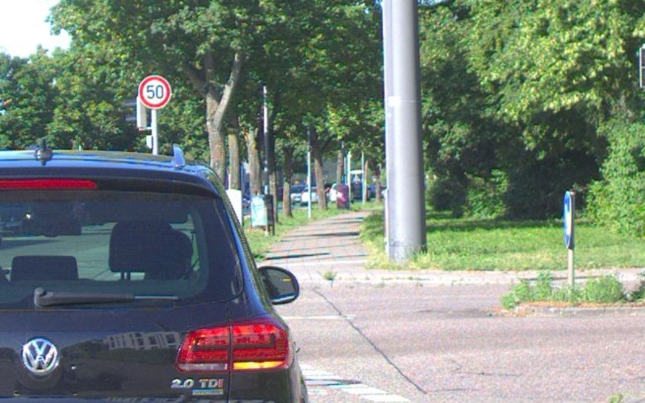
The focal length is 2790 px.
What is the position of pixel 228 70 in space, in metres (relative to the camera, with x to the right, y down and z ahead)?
(-2.06, -2.87, 61.10)

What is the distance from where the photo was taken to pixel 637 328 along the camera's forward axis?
2751 cm

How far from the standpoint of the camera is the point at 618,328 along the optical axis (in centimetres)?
2755

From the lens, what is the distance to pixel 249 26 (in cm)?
5958

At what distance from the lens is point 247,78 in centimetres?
6085

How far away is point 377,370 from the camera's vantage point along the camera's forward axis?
22757mm

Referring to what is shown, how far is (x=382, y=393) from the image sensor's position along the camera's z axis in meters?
20.0

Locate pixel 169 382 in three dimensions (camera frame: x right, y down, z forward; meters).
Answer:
(-0.47, 0.55, 8.53)

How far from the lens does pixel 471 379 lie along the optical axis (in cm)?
2173

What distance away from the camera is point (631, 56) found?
4052cm

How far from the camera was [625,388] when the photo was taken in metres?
20.5
